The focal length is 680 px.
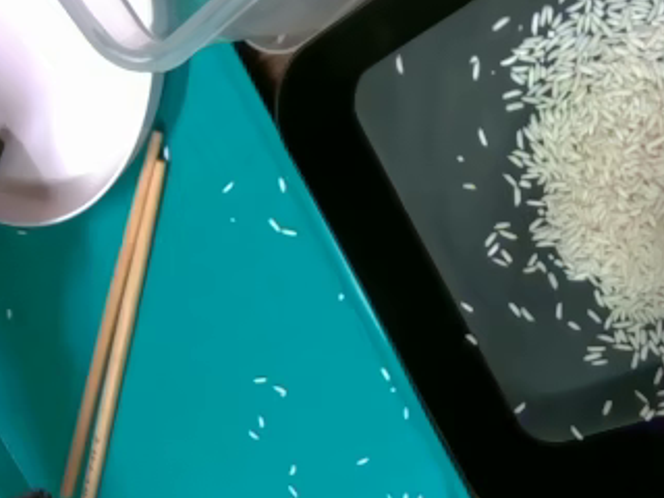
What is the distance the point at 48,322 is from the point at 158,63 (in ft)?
0.79

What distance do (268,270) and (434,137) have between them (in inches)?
3.78

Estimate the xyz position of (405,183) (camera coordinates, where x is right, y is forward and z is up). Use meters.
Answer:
(0.029, 0.258, 0.025)

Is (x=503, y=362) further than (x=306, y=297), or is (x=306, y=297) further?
(x=306, y=297)

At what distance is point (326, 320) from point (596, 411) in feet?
0.38

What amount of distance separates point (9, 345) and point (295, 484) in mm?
186

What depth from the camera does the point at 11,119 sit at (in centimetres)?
33.5

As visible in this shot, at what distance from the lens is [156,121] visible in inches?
11.84

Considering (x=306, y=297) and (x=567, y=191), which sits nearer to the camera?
(x=567, y=191)

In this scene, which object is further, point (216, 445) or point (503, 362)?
point (216, 445)

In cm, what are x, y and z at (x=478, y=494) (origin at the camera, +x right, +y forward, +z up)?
(6.1, 26.9, -10.2)

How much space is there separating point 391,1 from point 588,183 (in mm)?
93

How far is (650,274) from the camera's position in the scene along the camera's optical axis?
0.737ft

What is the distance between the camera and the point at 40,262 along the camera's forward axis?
0.36 metres

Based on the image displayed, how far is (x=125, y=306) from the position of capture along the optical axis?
33.6 cm

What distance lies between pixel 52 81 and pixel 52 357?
15.0 cm

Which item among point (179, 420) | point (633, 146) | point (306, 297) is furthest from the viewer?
point (179, 420)

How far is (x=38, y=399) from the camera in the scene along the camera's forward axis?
394mm

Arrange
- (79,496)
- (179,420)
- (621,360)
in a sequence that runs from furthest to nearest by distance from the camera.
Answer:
(79,496) > (179,420) > (621,360)

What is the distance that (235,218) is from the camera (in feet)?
0.97

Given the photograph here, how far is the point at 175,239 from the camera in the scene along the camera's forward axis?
0.32 m

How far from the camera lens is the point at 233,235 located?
299 mm

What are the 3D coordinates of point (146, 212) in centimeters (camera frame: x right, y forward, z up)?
(-8.3, 31.3, 1.6)
